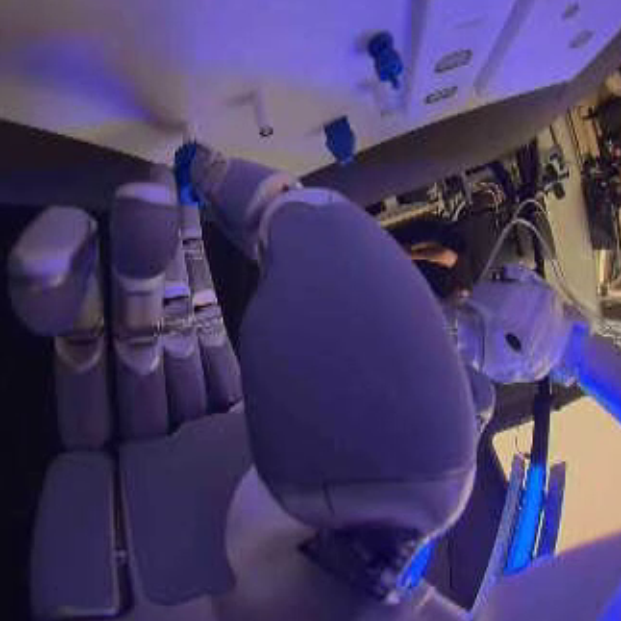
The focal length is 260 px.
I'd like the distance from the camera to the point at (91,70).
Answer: Around 5.2 cm.
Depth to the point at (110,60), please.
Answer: It's 5.4 cm away.
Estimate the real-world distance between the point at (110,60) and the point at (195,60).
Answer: My estimate is 3.3 cm.
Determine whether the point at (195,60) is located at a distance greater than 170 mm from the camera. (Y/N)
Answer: N
